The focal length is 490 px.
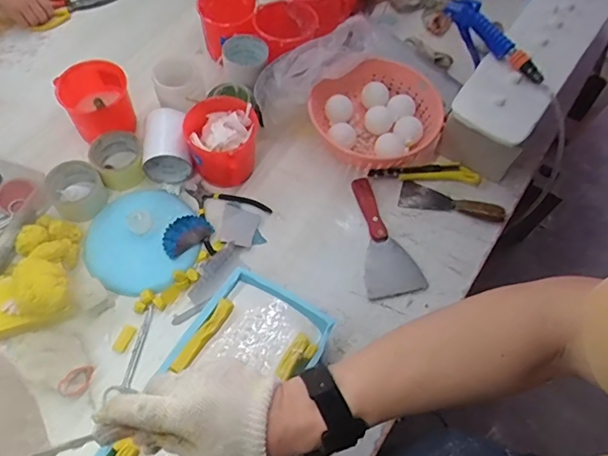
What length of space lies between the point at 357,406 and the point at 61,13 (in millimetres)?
1061

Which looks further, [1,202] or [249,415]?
[1,202]

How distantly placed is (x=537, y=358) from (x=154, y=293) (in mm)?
552

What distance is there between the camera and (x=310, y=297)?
77.6 cm

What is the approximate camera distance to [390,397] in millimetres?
377

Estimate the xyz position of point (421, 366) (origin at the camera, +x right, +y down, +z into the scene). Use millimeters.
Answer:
(88, 104, 372)

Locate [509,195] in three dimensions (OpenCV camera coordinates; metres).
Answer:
(0.352, -0.055, 0.862)

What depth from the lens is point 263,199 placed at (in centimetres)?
84.5

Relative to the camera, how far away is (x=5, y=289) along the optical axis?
0.677m

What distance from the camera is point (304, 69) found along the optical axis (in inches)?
32.79

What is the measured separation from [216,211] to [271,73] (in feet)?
0.874

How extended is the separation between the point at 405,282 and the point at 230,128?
1.256ft

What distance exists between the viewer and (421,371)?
0.371m

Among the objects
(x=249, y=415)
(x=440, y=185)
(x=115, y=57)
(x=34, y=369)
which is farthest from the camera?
(x=115, y=57)

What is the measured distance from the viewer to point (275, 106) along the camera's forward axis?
87.8cm

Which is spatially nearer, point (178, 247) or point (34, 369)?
point (34, 369)

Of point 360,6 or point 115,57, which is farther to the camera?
point 360,6

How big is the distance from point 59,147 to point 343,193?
527mm

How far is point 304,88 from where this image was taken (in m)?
0.834

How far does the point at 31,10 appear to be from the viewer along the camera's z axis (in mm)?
1002

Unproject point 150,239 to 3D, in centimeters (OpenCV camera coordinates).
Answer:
(-24.9, 1.9, 78.8)

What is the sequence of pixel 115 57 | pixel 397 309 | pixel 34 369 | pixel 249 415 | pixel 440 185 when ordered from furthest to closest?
pixel 115 57, pixel 440 185, pixel 397 309, pixel 34 369, pixel 249 415

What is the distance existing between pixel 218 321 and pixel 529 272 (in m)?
1.322
